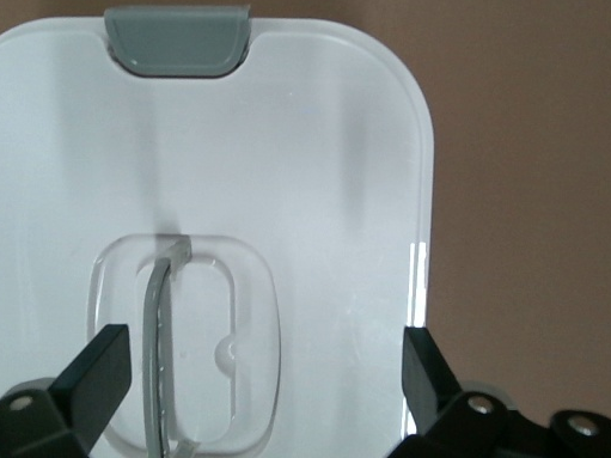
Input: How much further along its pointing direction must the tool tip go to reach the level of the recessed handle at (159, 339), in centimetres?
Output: Close to 6.4 cm.
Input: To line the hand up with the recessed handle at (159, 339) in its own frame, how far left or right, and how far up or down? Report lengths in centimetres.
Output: Go 5.7 cm left and 2.5 cm down.
